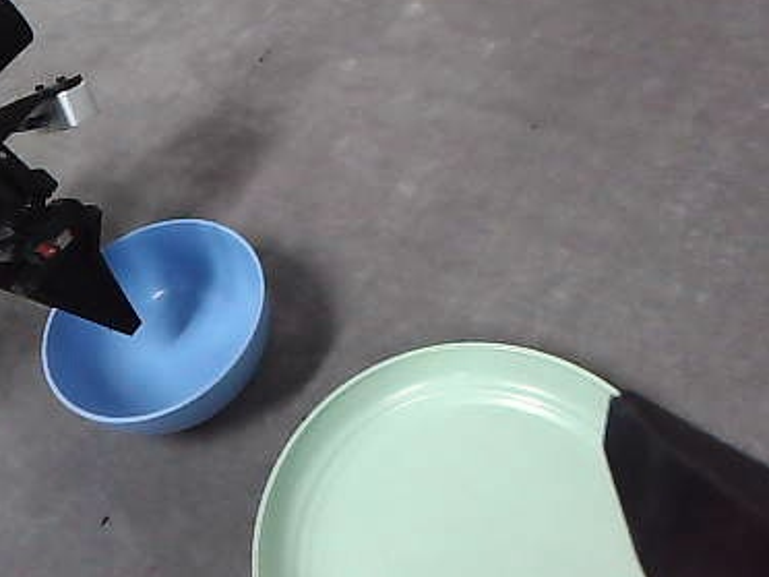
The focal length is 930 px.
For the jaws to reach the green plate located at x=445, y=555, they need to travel 8.4 centimetres to the right, 23.9 centimetres down and 24.0 centimetres forward.
